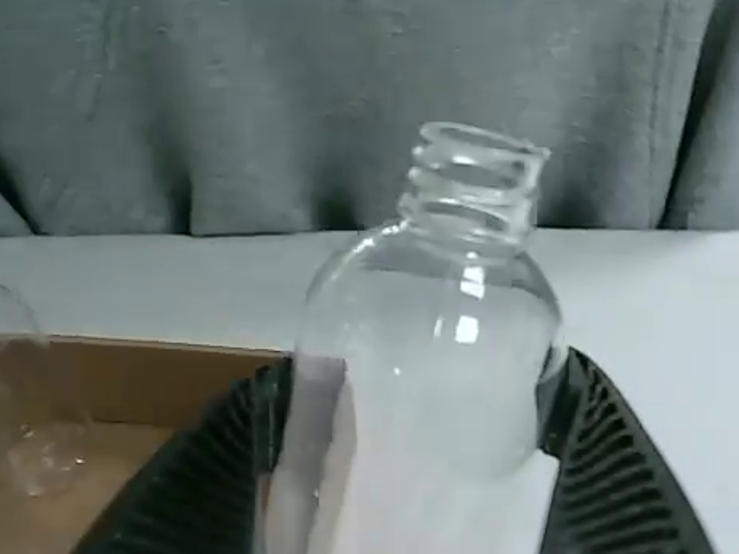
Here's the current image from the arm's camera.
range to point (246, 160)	15.2 in.
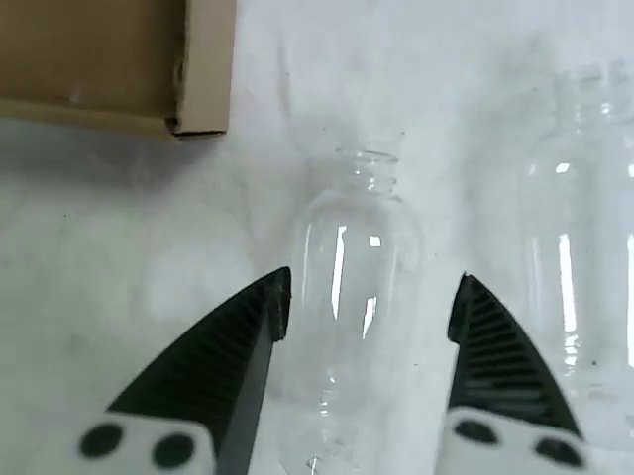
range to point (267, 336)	4.8 in.
